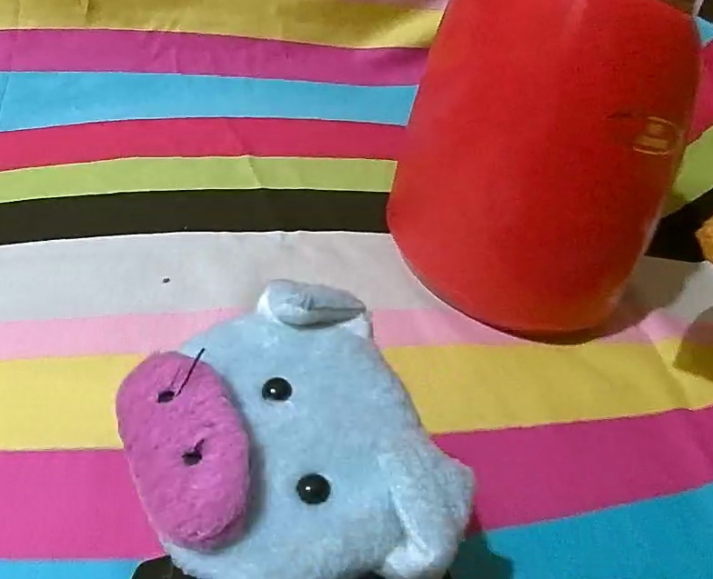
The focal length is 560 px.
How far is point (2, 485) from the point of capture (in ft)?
0.50

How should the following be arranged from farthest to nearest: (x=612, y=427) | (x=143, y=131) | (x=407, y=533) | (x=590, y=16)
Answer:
(x=143, y=131)
(x=612, y=427)
(x=590, y=16)
(x=407, y=533)

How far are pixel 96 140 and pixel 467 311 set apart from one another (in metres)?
0.26

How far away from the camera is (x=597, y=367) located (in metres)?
0.25

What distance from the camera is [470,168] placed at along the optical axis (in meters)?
0.24

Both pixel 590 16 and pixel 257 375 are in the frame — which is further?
pixel 590 16

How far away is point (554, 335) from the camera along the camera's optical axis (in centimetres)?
26.4

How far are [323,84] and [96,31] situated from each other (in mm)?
192

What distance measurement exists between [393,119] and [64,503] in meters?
0.37

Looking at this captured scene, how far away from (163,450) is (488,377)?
0.18m

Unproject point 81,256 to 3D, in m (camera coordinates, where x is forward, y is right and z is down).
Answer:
(0.249, -0.132, -0.019)

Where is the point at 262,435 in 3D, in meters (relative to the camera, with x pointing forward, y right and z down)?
(0.090, -0.015, 0.024)

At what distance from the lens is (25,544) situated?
139 millimetres

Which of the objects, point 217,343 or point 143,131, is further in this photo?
point 143,131

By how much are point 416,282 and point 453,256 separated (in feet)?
0.10

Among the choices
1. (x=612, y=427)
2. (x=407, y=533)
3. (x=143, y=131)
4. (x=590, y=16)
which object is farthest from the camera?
(x=143, y=131)

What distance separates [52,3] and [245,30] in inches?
6.34

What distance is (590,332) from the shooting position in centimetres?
27.4

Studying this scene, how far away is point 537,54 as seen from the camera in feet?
0.66

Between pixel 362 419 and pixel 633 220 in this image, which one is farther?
pixel 633 220

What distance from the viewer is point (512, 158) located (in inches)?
8.70

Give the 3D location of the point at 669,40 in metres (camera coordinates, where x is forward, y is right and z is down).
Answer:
(0.177, 0.121, -0.098)

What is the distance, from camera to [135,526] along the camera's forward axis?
0.15 m
